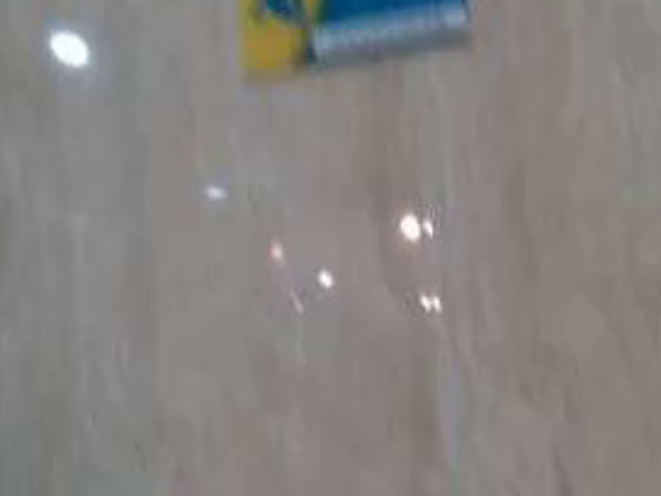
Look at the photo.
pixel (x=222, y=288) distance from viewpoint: 42.9 cm
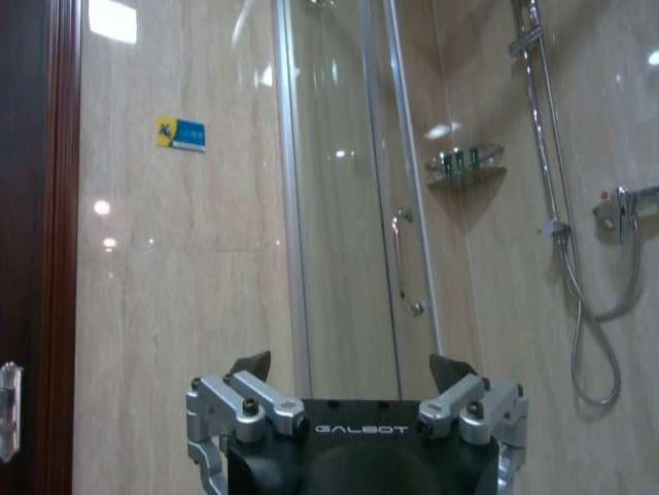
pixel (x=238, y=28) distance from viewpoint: 104.3 cm
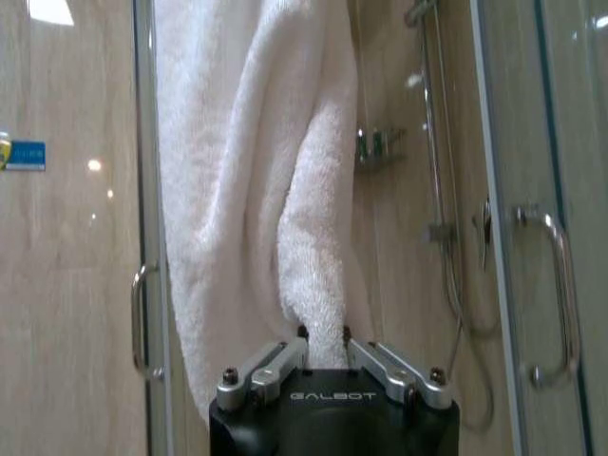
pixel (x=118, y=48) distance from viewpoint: 96.4 cm
